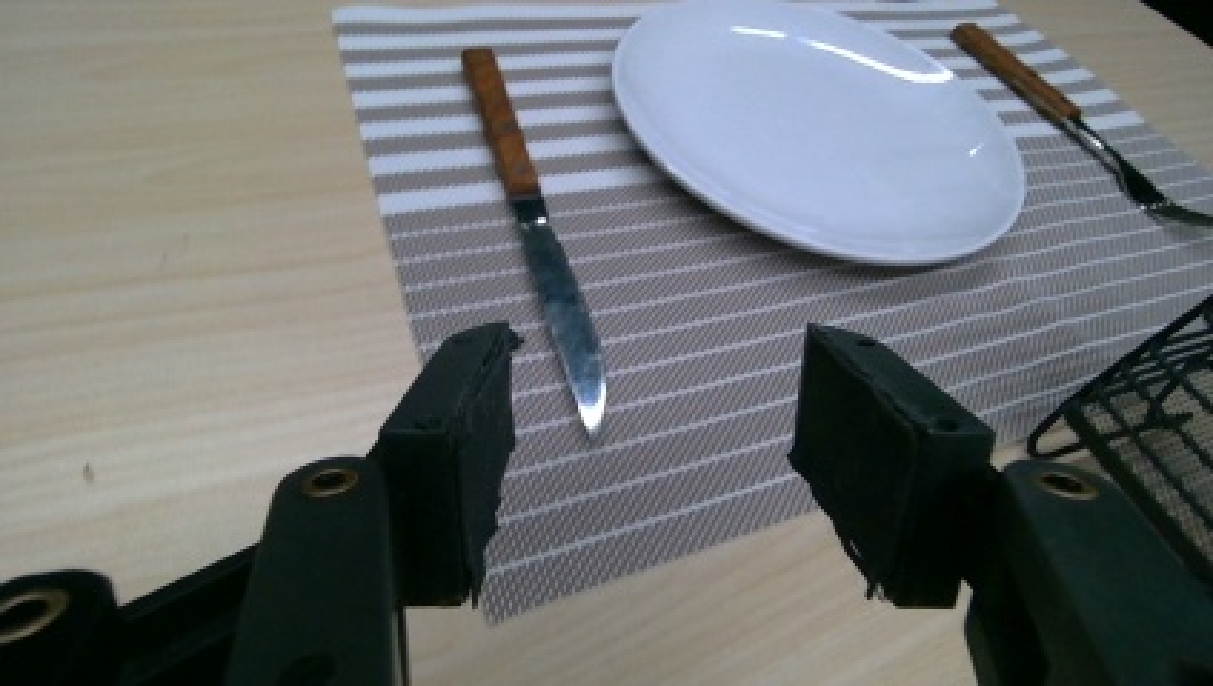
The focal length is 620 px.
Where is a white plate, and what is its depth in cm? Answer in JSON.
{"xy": [805, 121], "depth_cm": 30.7}
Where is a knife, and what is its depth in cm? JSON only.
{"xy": [567, 312], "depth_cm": 21.4}
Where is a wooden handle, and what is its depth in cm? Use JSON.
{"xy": [516, 170], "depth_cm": 24.6}
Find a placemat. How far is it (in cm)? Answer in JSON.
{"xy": [1014, 321], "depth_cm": 25.4}
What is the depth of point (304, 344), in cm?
19.6
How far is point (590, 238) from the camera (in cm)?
24.3
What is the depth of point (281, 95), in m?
0.263
